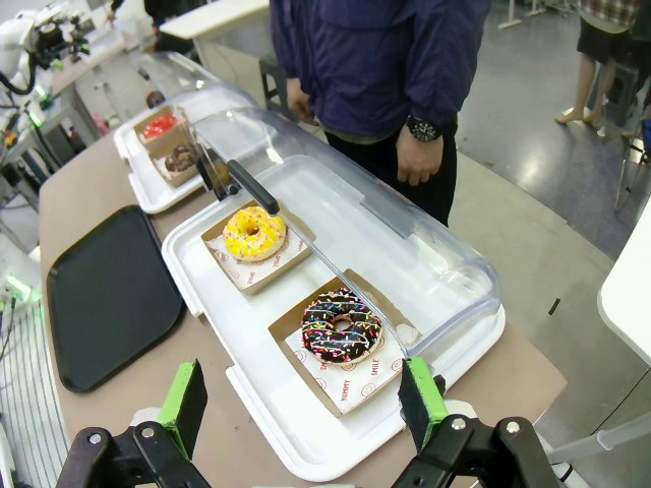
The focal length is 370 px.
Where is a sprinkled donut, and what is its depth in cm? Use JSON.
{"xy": [347, 346], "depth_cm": 39.8}
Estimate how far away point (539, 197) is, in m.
1.432
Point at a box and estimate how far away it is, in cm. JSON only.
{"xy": [249, 277], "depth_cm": 50.8}
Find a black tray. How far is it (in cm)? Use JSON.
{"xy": [114, 297], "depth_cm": 56.5}
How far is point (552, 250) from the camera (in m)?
1.257
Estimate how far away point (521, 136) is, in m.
1.691
